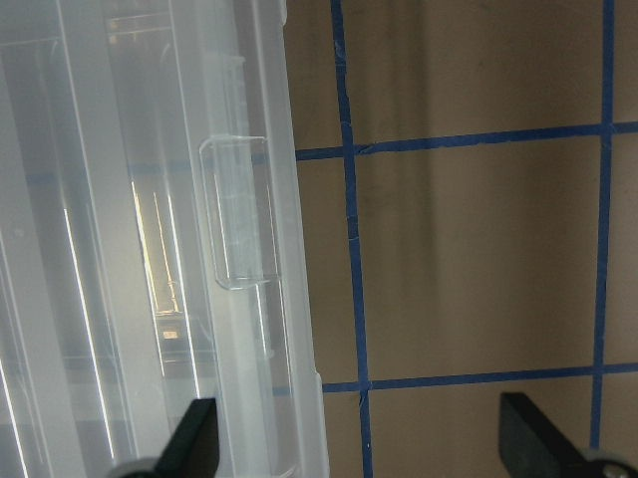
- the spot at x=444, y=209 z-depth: 44 centimetres
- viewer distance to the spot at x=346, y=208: 44 centimetres
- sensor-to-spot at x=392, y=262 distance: 45 centimetres
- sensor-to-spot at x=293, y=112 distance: 43 centimetres
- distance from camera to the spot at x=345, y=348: 47 centimetres
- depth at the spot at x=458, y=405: 48 centimetres
